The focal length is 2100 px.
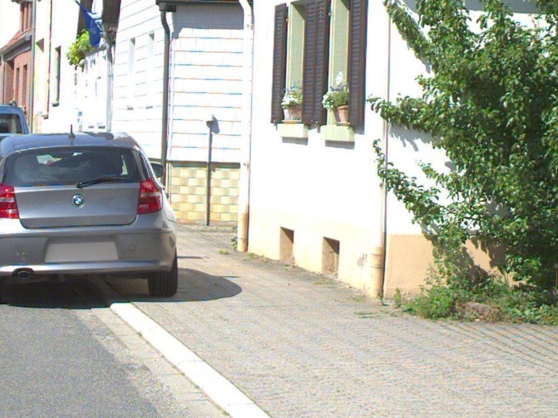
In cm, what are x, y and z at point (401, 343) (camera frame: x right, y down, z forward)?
(81, 89, 1404)

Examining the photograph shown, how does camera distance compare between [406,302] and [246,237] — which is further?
[246,237]

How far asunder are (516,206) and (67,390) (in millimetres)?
6986

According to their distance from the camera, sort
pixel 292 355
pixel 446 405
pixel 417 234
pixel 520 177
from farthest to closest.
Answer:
pixel 417 234 > pixel 520 177 > pixel 292 355 > pixel 446 405

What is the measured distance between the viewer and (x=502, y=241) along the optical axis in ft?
57.6

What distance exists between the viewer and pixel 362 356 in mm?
13232

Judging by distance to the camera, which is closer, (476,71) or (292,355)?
(292,355)

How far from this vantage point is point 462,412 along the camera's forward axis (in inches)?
421

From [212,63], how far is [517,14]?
48.2ft

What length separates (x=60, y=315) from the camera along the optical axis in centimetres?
1598

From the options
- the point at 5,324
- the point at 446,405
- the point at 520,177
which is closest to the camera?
the point at 446,405

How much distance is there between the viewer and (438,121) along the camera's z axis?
697 inches

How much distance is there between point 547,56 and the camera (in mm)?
16182

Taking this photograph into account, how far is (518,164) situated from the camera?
55.6 ft

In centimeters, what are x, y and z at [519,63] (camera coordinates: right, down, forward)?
(186, -111, 1628)

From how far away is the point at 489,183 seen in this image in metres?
16.9

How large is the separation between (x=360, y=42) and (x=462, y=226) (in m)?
3.85

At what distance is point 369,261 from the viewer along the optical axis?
18979mm

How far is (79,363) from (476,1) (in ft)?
17.4

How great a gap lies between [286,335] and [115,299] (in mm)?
3370

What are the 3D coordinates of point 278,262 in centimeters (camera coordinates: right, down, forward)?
(0, 54, 2146)

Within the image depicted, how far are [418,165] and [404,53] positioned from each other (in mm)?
946

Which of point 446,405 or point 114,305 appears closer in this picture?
point 446,405
